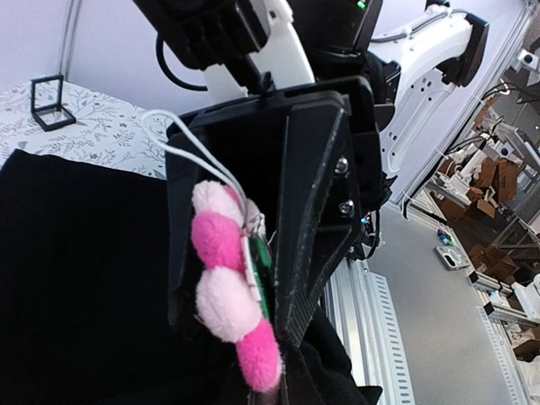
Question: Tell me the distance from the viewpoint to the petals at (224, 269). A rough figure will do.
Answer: 66 millimeters

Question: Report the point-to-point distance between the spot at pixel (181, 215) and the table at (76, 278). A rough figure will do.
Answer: 249 millimeters

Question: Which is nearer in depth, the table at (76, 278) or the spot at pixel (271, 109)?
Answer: the spot at pixel (271, 109)

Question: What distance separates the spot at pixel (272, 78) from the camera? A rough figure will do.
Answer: 123 millimeters

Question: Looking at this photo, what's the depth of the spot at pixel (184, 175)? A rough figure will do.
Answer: 104 millimeters

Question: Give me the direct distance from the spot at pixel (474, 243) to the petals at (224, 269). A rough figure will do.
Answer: 4024 millimeters

